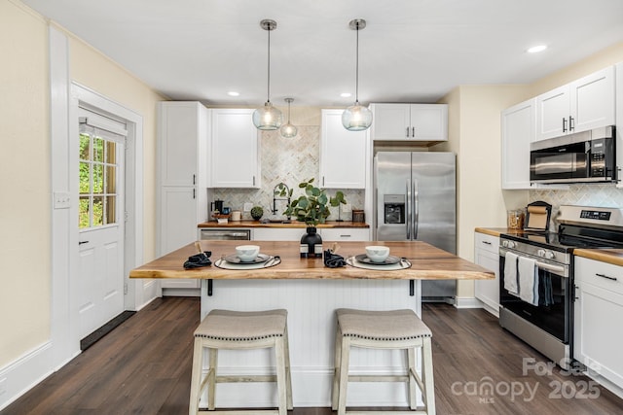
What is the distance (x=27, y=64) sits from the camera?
222 cm

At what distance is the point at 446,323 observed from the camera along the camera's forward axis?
11.1 ft

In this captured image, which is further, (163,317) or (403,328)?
(163,317)

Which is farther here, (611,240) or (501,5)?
(611,240)

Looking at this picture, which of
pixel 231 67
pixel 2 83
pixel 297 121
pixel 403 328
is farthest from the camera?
pixel 297 121

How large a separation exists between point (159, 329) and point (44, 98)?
2137 mm

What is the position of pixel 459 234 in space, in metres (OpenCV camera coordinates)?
(1.71, 0.31, 3.88)

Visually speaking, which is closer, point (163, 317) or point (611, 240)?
point (611, 240)

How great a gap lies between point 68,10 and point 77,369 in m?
2.55

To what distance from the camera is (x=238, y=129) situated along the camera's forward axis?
4.43 meters

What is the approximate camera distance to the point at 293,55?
306cm

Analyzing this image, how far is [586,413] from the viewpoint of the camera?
6.59 feet

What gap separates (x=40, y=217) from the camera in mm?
2330

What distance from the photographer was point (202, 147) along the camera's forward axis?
4.27 metres

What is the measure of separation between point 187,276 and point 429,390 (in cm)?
134

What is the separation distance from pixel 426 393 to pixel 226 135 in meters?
3.74

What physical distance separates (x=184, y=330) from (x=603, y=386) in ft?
10.8

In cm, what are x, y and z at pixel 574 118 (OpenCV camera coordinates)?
(221, -75, 283)

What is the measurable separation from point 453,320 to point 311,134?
9.56 feet

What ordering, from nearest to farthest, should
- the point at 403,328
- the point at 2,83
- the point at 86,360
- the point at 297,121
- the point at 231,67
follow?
1. the point at 403,328
2. the point at 2,83
3. the point at 86,360
4. the point at 231,67
5. the point at 297,121

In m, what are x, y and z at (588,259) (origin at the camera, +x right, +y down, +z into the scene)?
(1.89, 0.35, 2.30)

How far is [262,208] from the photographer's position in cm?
465

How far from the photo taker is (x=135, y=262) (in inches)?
144
